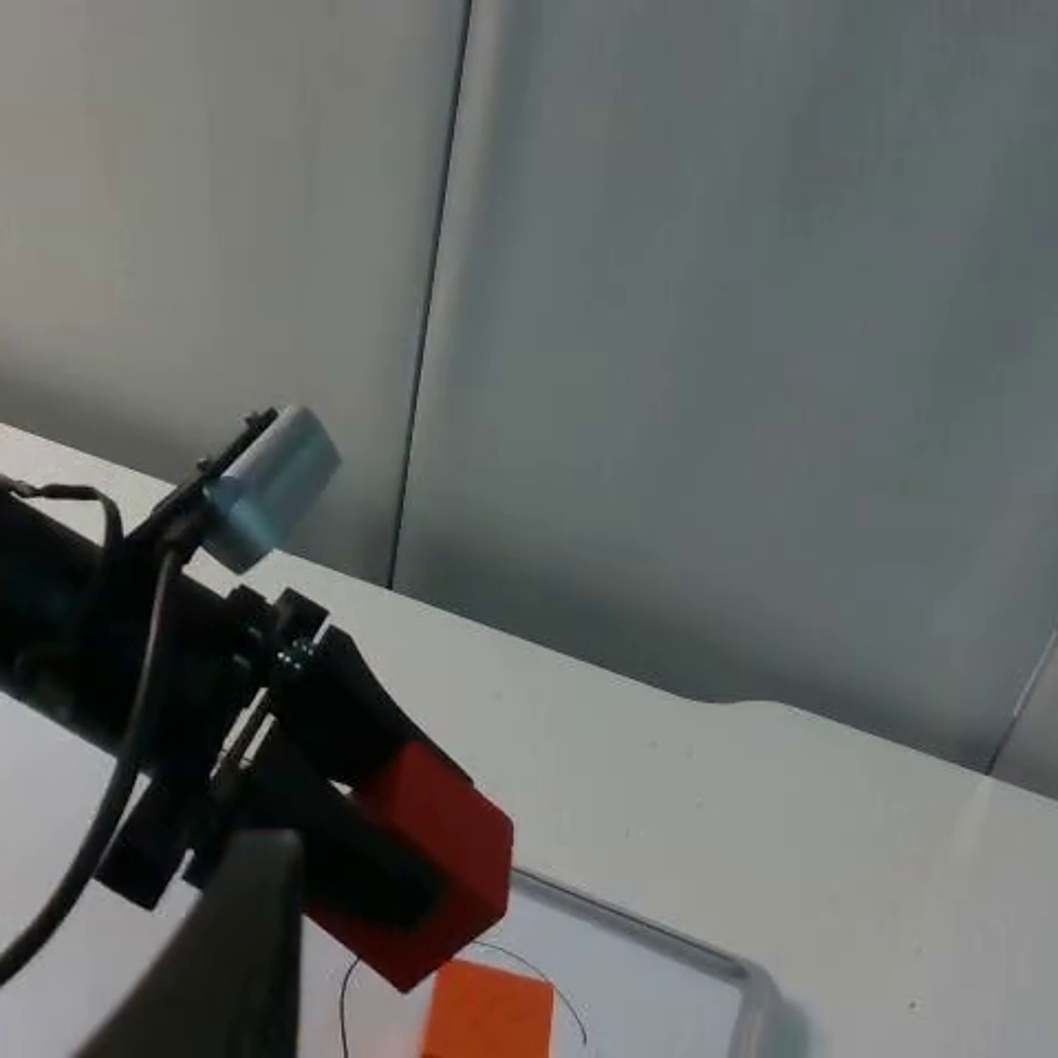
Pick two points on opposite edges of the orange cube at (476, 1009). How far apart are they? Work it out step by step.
Real size ~ 4.8 cm
Edge pixels: (430, 1009), (552, 1009)
Apparent size = 552 - 430 = 122 px
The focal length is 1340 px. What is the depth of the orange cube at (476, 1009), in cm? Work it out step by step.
Depth = focal length * real size / apparent size = 1340 * 4.8 / 122 = 52.7 cm
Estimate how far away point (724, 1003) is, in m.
0.622
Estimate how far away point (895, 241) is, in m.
0.680
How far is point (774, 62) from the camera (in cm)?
66.3
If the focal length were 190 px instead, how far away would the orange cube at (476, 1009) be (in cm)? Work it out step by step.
Depth = focal length * real size / apparent size = 190 * 4.8 / 122 = 7.5 cm
